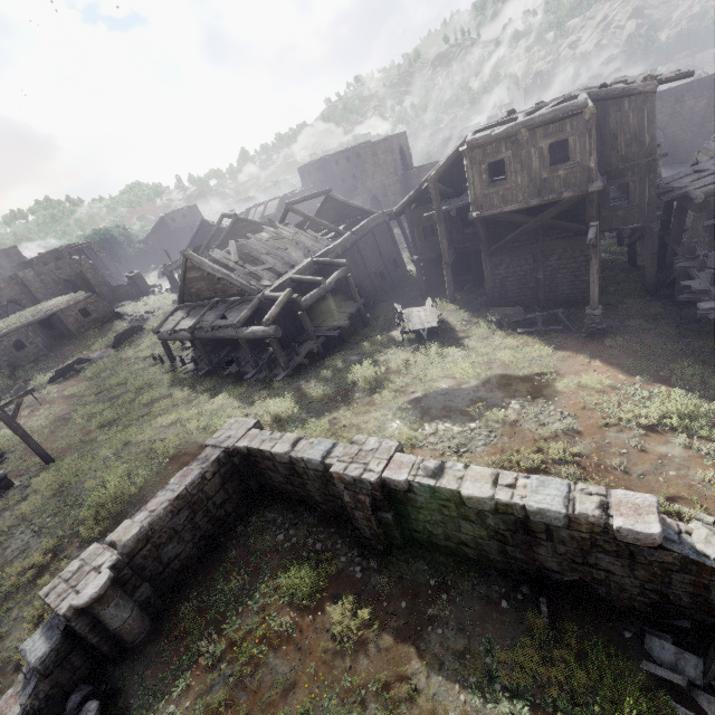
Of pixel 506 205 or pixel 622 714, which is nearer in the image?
pixel 622 714

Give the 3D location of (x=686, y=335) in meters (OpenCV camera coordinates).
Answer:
(12.80, -0.85, 13.91)

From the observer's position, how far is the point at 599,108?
14898 millimetres

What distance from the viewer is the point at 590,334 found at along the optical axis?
50.9ft

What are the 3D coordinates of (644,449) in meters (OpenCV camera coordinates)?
(7.84, 2.52, 9.78)

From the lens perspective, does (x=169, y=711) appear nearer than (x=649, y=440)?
Yes

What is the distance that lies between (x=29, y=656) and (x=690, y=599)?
1215cm

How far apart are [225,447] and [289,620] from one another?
4.80 m

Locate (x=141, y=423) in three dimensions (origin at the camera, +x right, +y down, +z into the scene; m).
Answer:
(-10.92, 3.36, 18.06)

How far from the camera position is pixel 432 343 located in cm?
1828

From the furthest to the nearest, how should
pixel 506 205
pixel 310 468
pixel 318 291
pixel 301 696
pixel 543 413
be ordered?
pixel 318 291 > pixel 506 205 > pixel 543 413 > pixel 310 468 > pixel 301 696

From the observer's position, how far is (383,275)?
28.5 metres

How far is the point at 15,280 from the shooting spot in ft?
113

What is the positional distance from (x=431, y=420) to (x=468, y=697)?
7.81 m

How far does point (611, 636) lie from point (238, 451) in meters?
9.42

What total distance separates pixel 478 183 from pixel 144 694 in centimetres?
1962

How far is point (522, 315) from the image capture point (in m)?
18.3

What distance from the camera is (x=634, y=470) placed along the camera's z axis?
9.27 metres

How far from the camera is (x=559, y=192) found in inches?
585

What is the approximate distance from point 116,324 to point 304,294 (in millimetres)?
21593

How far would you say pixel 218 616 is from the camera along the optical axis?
826 centimetres

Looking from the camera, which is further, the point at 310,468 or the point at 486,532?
the point at 310,468

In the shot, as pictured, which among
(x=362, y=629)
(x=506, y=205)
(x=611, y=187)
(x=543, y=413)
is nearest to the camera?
(x=362, y=629)
